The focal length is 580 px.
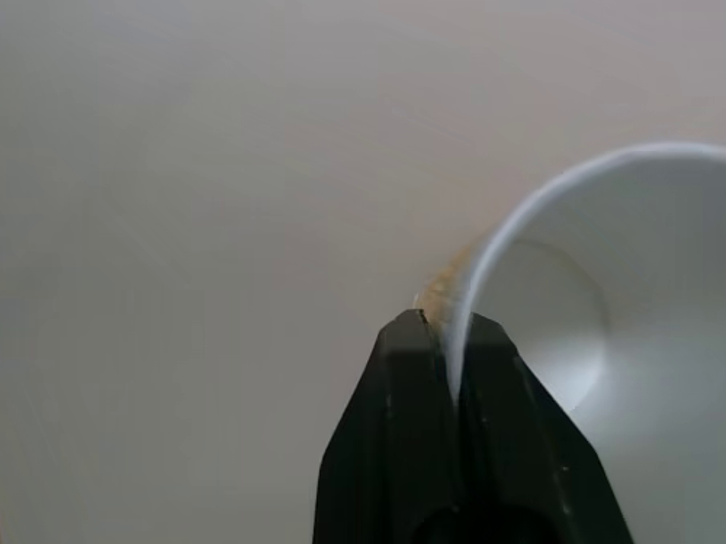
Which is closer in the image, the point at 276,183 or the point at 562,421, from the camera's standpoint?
the point at 562,421

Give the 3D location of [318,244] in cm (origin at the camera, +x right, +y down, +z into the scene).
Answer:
(-1.2, -0.8, 16.5)

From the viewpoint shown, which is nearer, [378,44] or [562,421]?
[562,421]

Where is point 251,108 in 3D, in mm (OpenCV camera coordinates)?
(-31, -45, 159)

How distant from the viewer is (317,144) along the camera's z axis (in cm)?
16.2

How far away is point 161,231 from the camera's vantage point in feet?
0.526

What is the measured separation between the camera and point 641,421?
13.3 centimetres

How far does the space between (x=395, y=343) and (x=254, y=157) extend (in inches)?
3.97

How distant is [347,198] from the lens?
0.540 ft

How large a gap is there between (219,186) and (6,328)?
0.070 meters

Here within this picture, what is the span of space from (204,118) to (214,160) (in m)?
0.012

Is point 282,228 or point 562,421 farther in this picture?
point 282,228

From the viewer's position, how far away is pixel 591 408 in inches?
5.55

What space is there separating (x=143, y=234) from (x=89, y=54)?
49mm

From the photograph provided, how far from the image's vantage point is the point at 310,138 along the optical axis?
0.531 ft

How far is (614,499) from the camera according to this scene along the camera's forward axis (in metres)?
0.060

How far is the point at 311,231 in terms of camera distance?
165mm

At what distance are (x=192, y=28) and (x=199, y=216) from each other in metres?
0.051

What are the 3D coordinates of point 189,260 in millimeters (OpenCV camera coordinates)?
(-48, -3, 162)

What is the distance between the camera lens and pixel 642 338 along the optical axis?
135 mm
